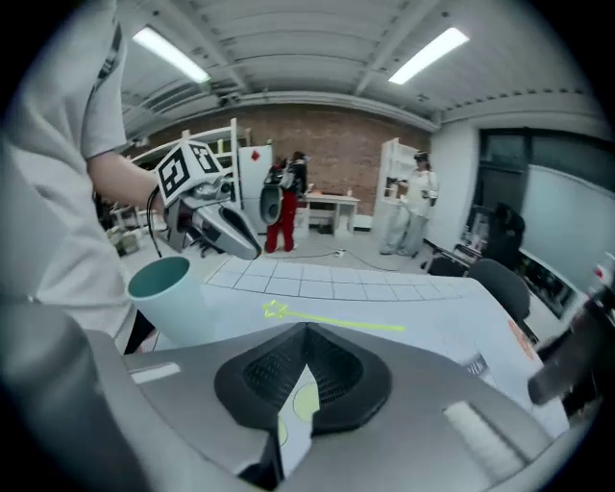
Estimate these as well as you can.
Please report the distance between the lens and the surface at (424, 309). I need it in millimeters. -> 237 mm
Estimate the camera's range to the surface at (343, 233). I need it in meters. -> 2.74 m
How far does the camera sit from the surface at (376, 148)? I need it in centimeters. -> 240 cm
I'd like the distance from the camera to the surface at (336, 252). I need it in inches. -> 83 in
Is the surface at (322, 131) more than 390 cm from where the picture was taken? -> no
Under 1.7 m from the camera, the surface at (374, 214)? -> no
